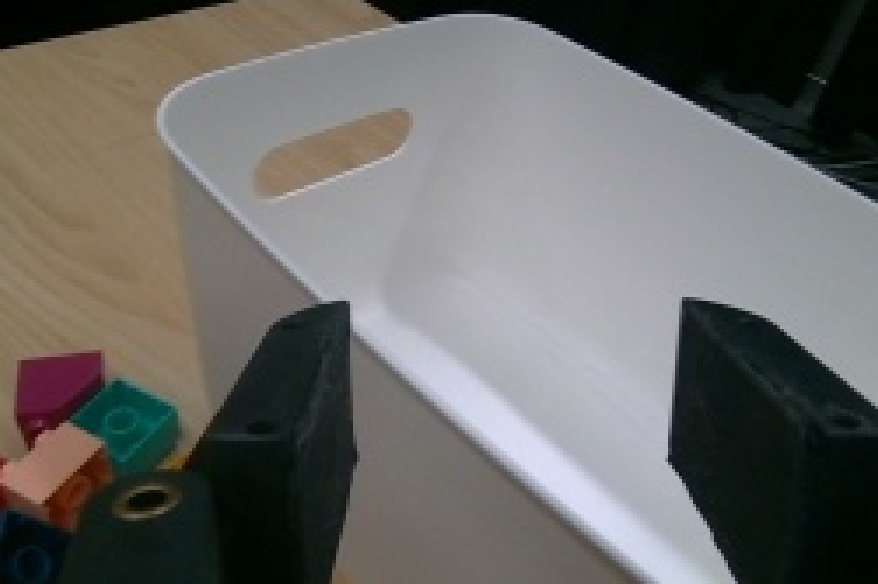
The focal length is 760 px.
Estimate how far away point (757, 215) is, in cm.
29.2
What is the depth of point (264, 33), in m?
0.62
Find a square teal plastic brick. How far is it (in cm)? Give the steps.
Location: (124, 417)
Opposite edges: (102, 392), (162, 457)
Size in the image = √((162 - 102)² + (457 - 392)²) = 88 px
Actual size ≈ 3.7 cm
Depth = focal length · actual size / size in the image = 760 · 3.7 / 88 = 32.0 cm
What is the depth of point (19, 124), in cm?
47.8
